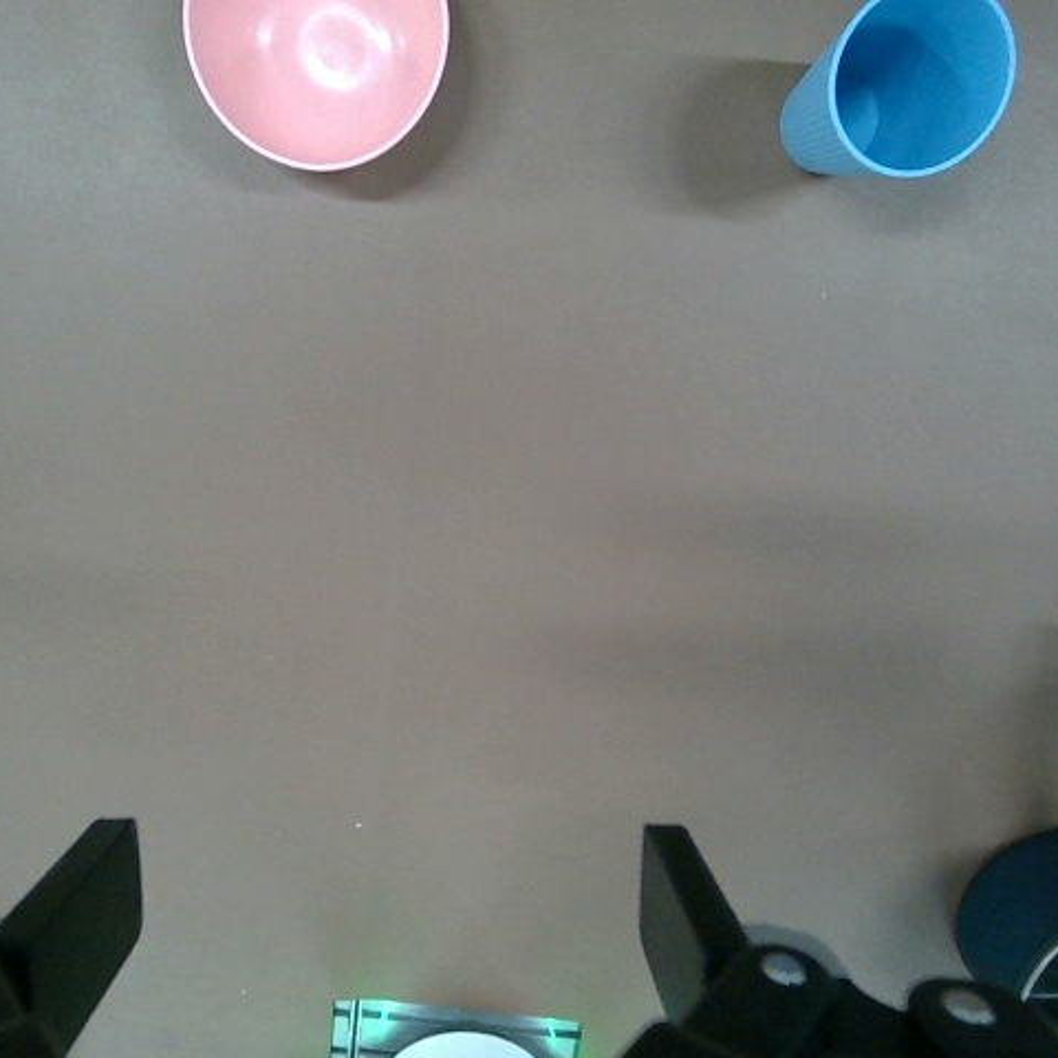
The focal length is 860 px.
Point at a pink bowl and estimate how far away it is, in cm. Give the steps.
Position in the image: (320, 82)
Endpoints: (199, 85), (437, 85)
Apparent span = 437 - 199 = 238 px
True span ≈ 12.3 cm
Depth = focal length · true span / apparent span = 860 · 12.3 / 238 = 44.4 cm
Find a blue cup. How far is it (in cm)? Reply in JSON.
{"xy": [907, 89], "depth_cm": 44.7}
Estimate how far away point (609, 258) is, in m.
0.506
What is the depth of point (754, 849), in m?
0.616
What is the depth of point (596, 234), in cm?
50.2
